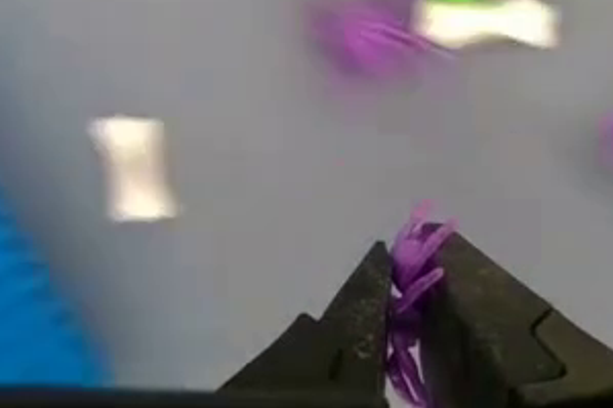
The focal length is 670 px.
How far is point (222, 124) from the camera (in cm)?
15.9
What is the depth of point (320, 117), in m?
0.155
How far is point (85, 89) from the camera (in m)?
0.164
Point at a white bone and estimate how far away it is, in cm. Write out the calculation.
Position in the image: (128, 138)
Edge pixels: (124, 118), (142, 219)
Span in the image = sqrt((142 - 124)**2 + (219 - 118)**2) = 103 px
Physical span ~ 2.4 cm
Depth = focal length * physical span / span in the image = 670 * 2.4 / 103 = 15.6 cm
